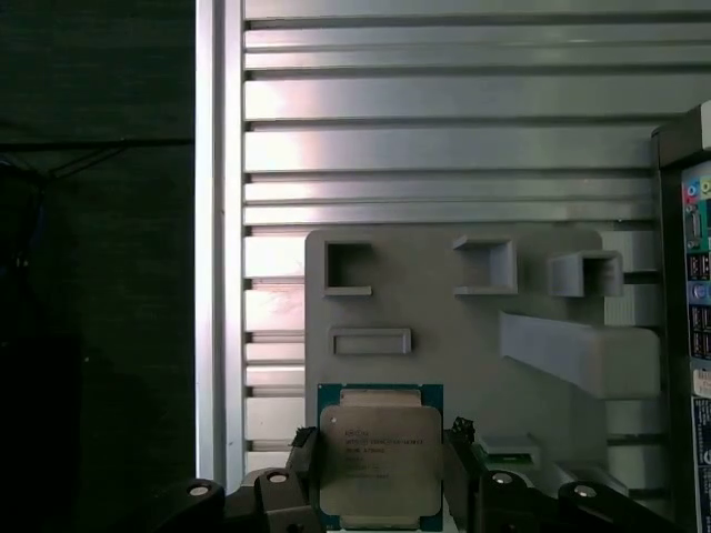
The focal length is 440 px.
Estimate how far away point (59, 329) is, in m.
1.18
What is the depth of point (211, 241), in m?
0.33
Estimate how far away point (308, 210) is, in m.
0.33
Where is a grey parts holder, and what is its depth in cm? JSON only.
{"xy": [589, 272], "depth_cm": 30.4}
